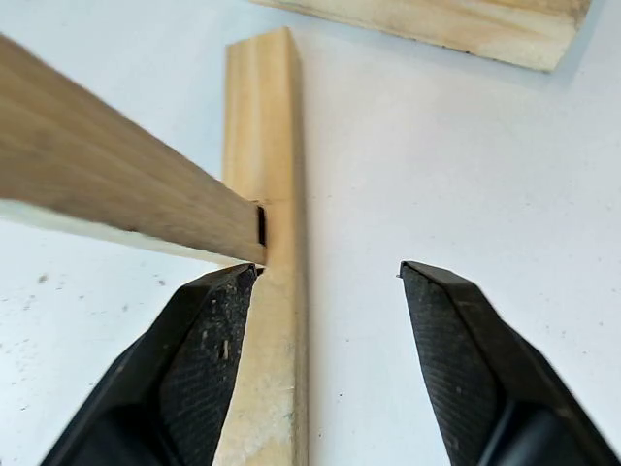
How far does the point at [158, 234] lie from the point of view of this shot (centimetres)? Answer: 8.1cm
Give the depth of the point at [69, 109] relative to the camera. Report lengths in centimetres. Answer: 6.3cm
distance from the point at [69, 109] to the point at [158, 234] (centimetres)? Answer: 3.3cm
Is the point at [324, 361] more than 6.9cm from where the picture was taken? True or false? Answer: true
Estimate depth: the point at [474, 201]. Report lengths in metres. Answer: 0.146m
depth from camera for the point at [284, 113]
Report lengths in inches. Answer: 6.5in
